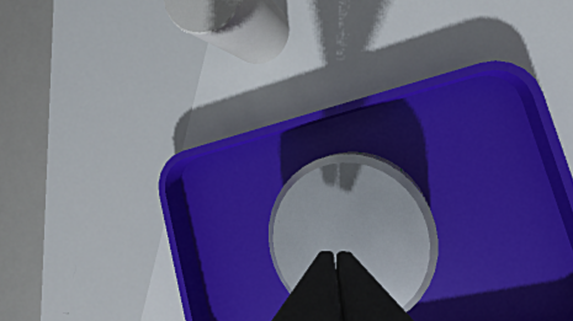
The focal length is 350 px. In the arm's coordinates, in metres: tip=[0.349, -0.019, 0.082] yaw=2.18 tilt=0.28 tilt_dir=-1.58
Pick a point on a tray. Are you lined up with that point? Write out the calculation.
Tray: at (470, 186)
Going straight down, the gripper lands at: (343, 247)
Offset right in the image ≈ 0.064 m
Offset up in the image ≈ 0.029 m
Image right, in the arm's axes = (cos(yaw), sin(yaw)) = (cos(2.18), sin(2.18)) = (-0.572, 0.820)
Image up, in the arm's axes = (-sin(yaw), cos(yaw)) = (-0.820, -0.572)
Move = offset right * image right + offset up * image up = 0.064 * (-0.572, 0.820) + 0.029 * (-0.820, -0.572) = (-0.060, 0.036) m
Goal = tip + move = (0.349, -0.019) + (-0.060, 0.036) = (0.289, 0.017) m
Length of the move = sqrt((-0.060)^2 + 0.036^2) = 0.070 m
Lined up (within 0.02 m)? 0.070 >= 0.02, so no
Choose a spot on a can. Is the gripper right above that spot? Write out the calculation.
Can: at (356, 221)
Going straight down, the gripper lands at: (343, 247)
Offset right in the image ≈ 0.006 m
Offset up in the image ≈ 0.013 m
Image right, in the arm's axes = (cos(yaw), sin(yaw)) = (cos(2.18), sin(2.18)) = (-0.572, 0.820)
Image up, in the arm's axes = (-sin(yaw), cos(yaw)) = (-0.820, -0.572)
Move = offset right * image right + offset up * image up = 0.006 * (-0.572, 0.820) + 0.013 * (-0.820, -0.572) = (-0.014, -0.003) m
Goal = tip + move = (0.349, -0.019) + (-0.014, -0.003) = (0.335, -0.022) m
Length of the move = sqrt((-0.014)^2 + (-0.003)^2) = 0.014 m
Lined up (within 0.02 m)? 0.014 < 0.02, so yes
